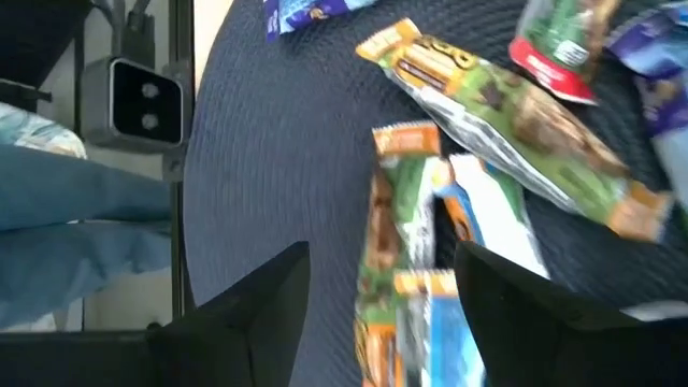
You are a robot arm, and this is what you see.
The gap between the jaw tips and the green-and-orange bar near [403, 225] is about 0.039 m.
